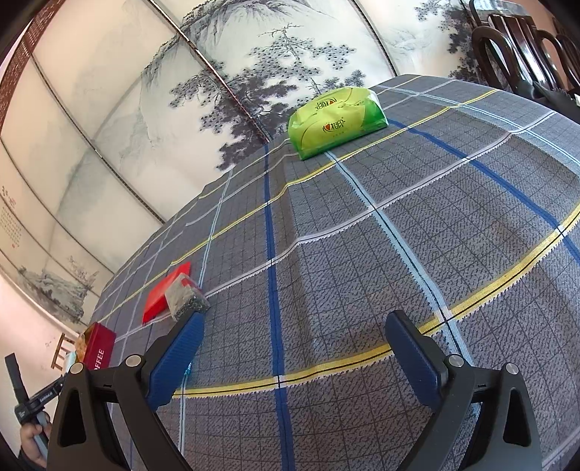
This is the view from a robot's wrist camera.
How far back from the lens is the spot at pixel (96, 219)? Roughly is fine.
Depth: 29 inches.
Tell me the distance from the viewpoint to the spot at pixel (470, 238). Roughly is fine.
Roughly 4 inches.
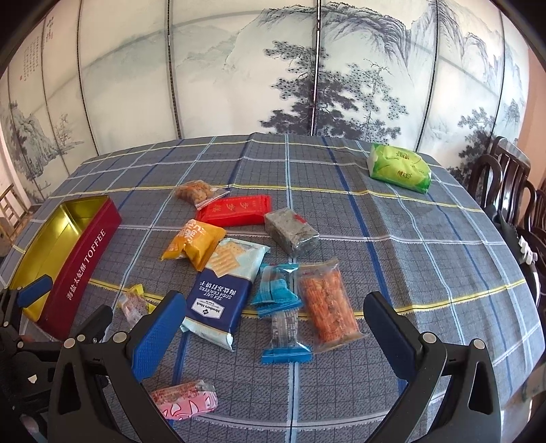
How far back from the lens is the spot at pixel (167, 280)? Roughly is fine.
Depth: 9 inches.
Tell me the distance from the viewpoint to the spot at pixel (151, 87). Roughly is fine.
Roughly 21 inches.
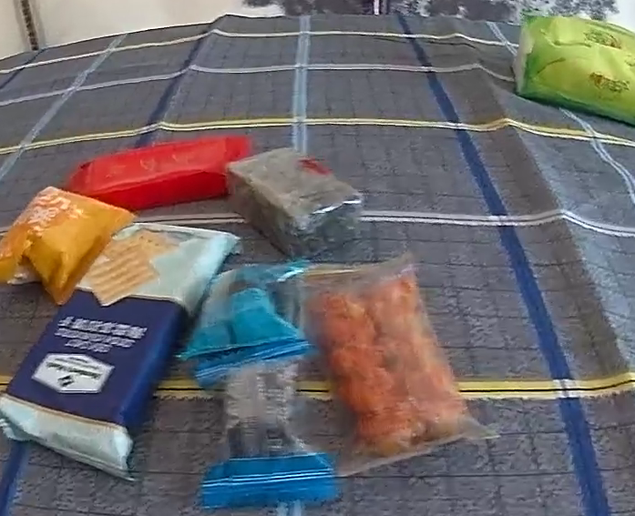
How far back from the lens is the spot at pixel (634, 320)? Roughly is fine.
Depth: 9 inches.
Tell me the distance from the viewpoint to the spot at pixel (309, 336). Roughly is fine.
Roughly 8 inches.
